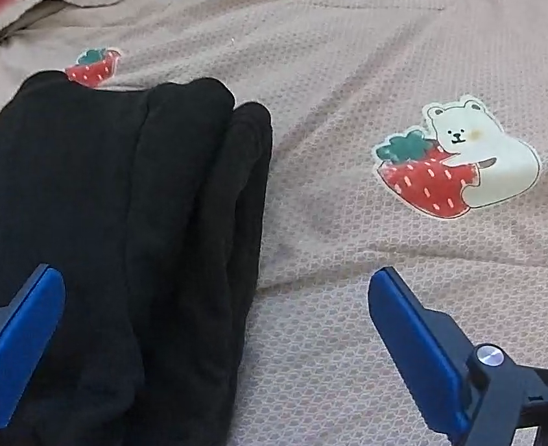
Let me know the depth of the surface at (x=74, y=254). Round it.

~6 inches

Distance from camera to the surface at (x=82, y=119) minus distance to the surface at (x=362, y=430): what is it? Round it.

~2 inches

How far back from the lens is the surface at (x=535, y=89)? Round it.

~9 inches

